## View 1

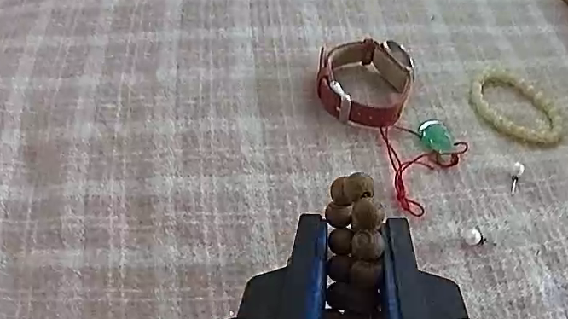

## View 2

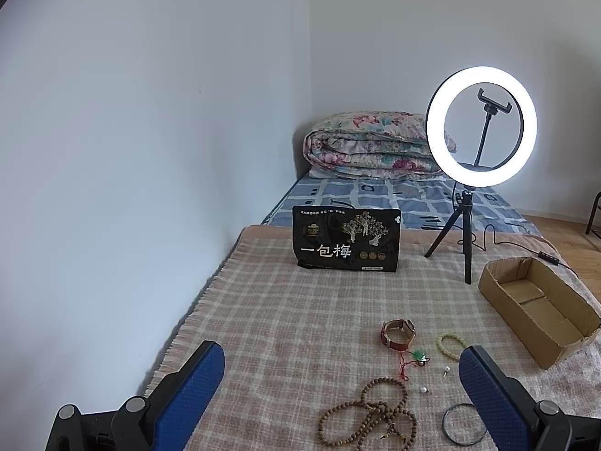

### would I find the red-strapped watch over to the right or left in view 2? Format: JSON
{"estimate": "right"}

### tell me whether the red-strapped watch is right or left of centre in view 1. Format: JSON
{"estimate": "right"}

